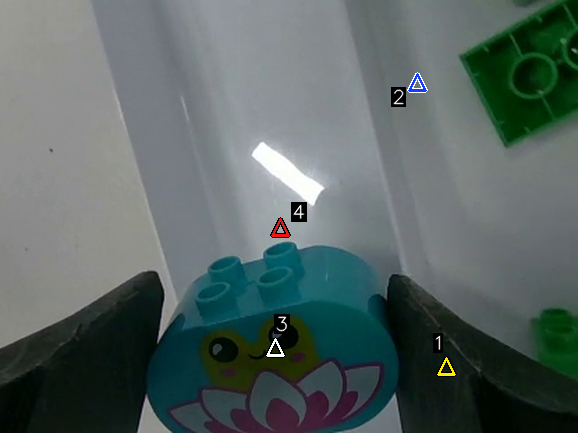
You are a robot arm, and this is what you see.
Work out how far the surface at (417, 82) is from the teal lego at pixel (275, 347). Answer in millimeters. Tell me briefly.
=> Close to 113 mm.
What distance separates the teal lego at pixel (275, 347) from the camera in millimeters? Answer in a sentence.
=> I'd say 124 mm.
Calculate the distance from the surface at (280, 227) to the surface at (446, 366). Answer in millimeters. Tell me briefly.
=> Estimated: 135 mm.
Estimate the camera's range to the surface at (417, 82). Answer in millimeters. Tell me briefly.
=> Close to 192 mm.
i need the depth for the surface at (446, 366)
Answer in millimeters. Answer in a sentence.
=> It's roughly 91 mm from the lens.
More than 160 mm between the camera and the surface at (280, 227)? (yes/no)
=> yes
